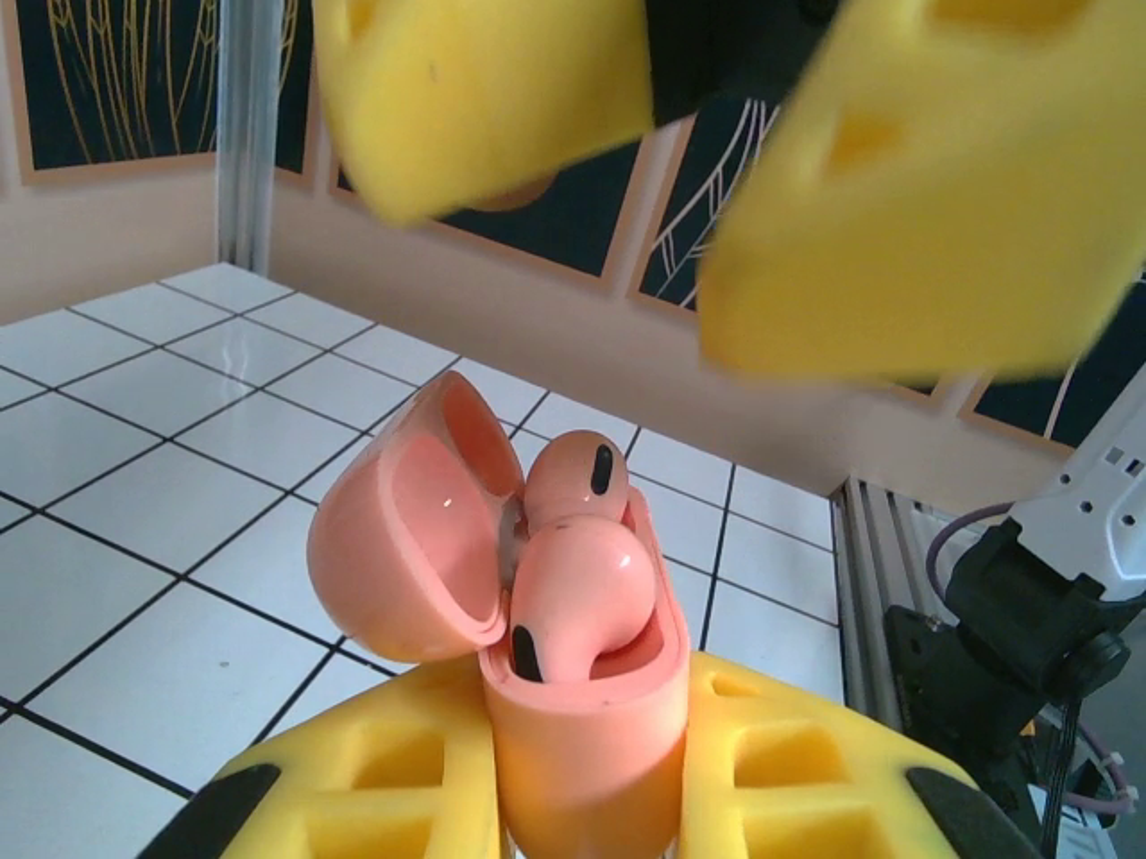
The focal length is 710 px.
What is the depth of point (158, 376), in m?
0.564
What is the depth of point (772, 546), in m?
0.597
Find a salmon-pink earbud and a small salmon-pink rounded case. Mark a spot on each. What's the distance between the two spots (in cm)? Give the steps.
Salmon-pink earbud: at (582, 598), depth ≈ 6.9 cm
Small salmon-pink rounded case: at (407, 532), depth ≈ 6.3 cm
Difference across the image ≈ 1.7 cm
Depth difference = 6.9 − 6.3 = 0.6 cm
Total distance = √(difference across the image² + depth difference²) = √(1.7² + 0.6²) = 1.8 cm
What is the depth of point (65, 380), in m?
0.526
